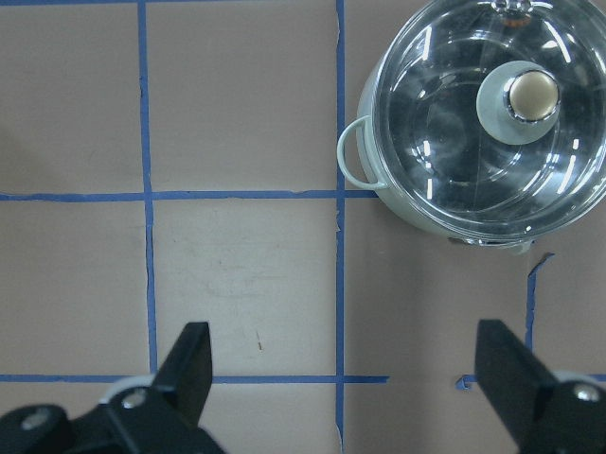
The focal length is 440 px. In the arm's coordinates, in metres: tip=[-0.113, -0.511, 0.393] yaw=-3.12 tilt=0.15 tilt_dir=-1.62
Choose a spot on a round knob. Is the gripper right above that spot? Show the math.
Round knob: pixel (530, 95)
Going straight down, the gripper lands at: (324, 238)
Error right in the image ≈ 0.159 m
Error up in the image ≈ 0.128 m
Image right, in the arm's axes = (cos(yaw), sin(yaw)) = (cos(-3.12), sin(-3.12)) = (-1.000, -0.022)
Image up, in the arm's axes = (-sin(yaw), cos(yaw)) = (0.022, -1.000)
Move = error right · image right + error up · image up = 0.159 · (-1.000, -0.022) + 0.128 · (0.022, -1.000) = (-0.156, -0.131) m
Goal = tip + move = (-0.113, -0.511) + (-0.156, -0.131) = (-0.269, -0.642) m
Distance to move = √((-0.156)² + (-0.131)²) = 0.204 m
Lined up (within 0.02 m)? 0.204 ≥ 0.02, so no
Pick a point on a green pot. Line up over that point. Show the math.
Green pot: pixel (381, 184)
Going straight down, the gripper lands at: (324, 238)
Error right in the image ≈ 0.052 m
Error up in the image ≈ 0.062 m
Image right, in the arm's axes = (cos(yaw), sin(yaw)) = (cos(-3.12), sin(-3.12)) = (-1.000, -0.022)
Image up, in the arm's axes = (-sin(yaw), cos(yaw)) = (0.022, -1.000)
Move = error right · image right + error up · image up = 0.052 · (-1.000, -0.022) + 0.062 · (0.022, -1.000) = (-0.051, -0.063) m
Goal = tip + move = (-0.113, -0.511) + (-0.051, -0.063) = (-0.164, -0.574) m
Distance to move = √((-0.051)² + (-0.063)²) = 0.081 m
Lined up already (within 0.02 m)? 0.081 ≥ 0.02, so no
